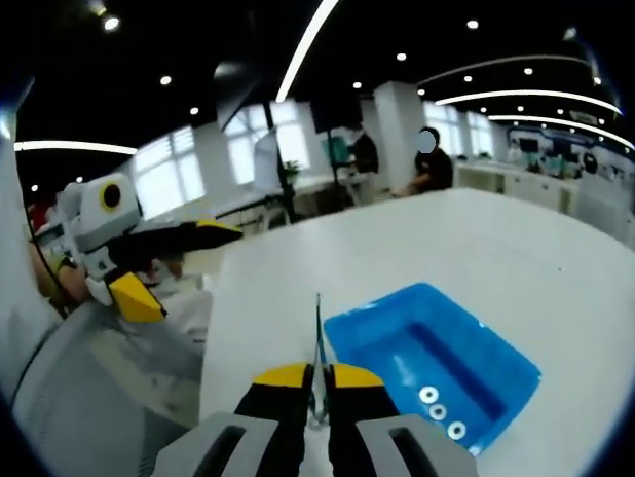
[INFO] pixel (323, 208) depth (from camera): 2.99 m.
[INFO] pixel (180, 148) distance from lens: 3.10 m.
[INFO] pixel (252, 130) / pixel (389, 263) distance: 3.84 m.
